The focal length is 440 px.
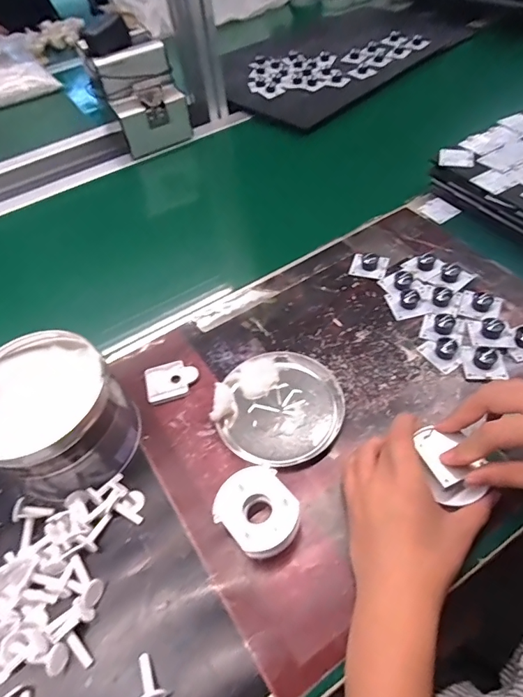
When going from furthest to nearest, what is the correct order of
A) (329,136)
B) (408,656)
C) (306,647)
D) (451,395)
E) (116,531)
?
(329,136) → (451,395) → (116,531) → (306,647) → (408,656)

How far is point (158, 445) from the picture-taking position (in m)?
0.443

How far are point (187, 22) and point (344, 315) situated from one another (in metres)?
0.628

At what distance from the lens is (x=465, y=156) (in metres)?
0.625

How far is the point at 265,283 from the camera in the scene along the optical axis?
570mm

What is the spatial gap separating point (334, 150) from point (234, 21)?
65.6 centimetres

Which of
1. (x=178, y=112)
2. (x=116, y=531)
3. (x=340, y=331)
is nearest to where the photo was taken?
(x=116, y=531)

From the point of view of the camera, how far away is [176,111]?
77.2 centimetres

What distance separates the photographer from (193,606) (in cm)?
35.9

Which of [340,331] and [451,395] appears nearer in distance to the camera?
[451,395]

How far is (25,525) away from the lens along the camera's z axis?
1.299ft

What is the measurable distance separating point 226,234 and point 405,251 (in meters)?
0.717

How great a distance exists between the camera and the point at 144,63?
756 millimetres

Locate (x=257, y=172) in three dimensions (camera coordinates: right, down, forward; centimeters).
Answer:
(-0.9, -42.0, 104.9)

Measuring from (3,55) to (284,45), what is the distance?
0.764 m

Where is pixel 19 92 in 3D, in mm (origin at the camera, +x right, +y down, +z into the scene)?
(-555, -589, 1010)

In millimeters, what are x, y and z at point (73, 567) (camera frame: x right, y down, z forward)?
(-161, 187, 376)

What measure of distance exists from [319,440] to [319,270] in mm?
241

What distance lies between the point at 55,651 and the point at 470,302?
51.7 cm

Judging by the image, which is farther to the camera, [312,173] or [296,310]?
[312,173]

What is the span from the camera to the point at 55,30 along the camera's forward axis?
124.7 cm

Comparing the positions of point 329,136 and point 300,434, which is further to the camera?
point 329,136

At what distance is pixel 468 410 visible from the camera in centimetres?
36.4
